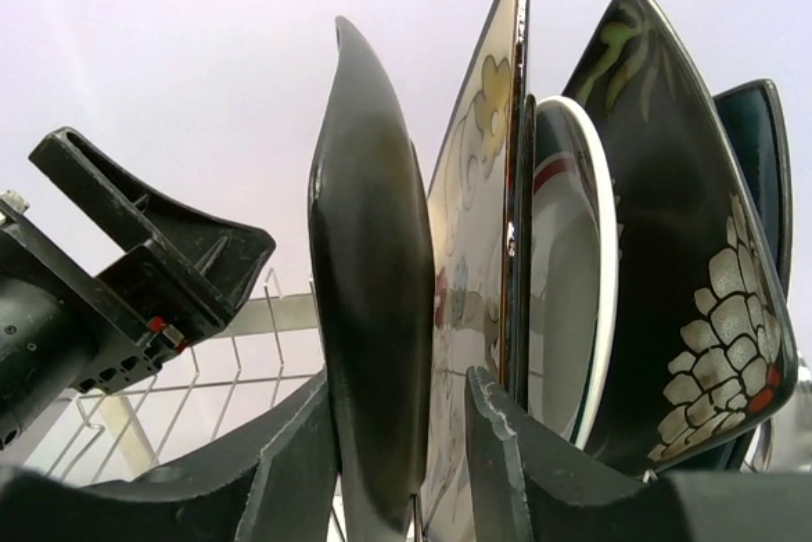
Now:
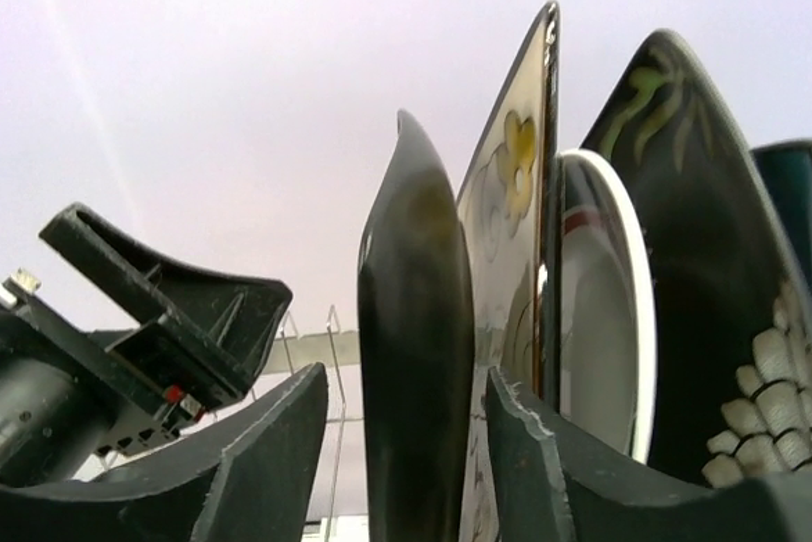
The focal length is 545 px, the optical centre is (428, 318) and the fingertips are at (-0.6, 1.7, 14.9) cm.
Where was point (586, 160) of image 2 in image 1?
[564, 105]
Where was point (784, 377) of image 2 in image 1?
[736, 290]
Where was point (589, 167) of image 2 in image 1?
[567, 112]
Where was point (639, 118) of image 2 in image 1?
[610, 73]
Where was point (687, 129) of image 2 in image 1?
[653, 78]
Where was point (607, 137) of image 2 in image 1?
[582, 91]
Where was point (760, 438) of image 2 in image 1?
[713, 351]
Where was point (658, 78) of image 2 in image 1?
[627, 32]
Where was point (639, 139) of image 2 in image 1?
[610, 92]
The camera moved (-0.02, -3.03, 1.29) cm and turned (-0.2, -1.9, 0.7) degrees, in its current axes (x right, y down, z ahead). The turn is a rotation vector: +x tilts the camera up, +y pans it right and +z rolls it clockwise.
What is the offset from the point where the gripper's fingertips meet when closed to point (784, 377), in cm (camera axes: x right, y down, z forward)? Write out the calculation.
Same point in image 1: (736, 290)
Lens distortion: small
Without the rotation = (736, 290) rotated by (0.2, 1.9, -0.7) degrees = (760, 284)
Parallax in y = 284 - 377 = -93 px
Pixels from centre = 284 - 318 = -34 px
Depth = (focal length · move down - pixels from centre · move ahead) / parallax = (545 · (-3.03) - (-34) · 1.29) / (-93) = (-1651.35 - (-43.86)) / (-93) = -1607.49 / (-93) = 17.3 cm
Right of the camera ≈ 11.5 cm
Down from the camera ≈ 1.9 cm
From the fingertips = (right, down, depth) - fingertips = (11.5, 1.9, 17.3) - (-0.6, 1.7, 14.9) = (12.1, 0.2, 2.4) cm
Between the fingers? no
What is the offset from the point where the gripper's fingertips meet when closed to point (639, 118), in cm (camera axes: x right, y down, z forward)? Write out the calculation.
Same point in image 1: (610, 73)
Lens distortion: small
Without the rotation = (610, 73) rotated by (0.2, 1.9, -0.7) degrees = (628, 65)
Parallax in y = 65 - 118 = -53 px
Pixels from centre = 65 - 318 = -253 px
Depth = (focal length · move down - pixels from centre · move ahead) / parallax = (545 · (-3.03) - (-253) · 1.29) / (-53) = (-1651.35 - (-326.37)) / (-53) = -1324.98 / (-53) = 25.0 cm
Right of the camera = (x - centre x) · depth / focal length = (639 - 428) · 25.0 / 545 = 9.7 cm
Down from the camera = (y - centre y) · depth / focal length = (118 - 318) · 25.0 / 545 = -9.2 cm
From the fingertips = (right, down, depth) - fingertips = (9.7, -9.2, 25.0) - (-0.6, 1.7, 14.9) = (10.3, -10.9, 10.1) cm
Between the fingers? no
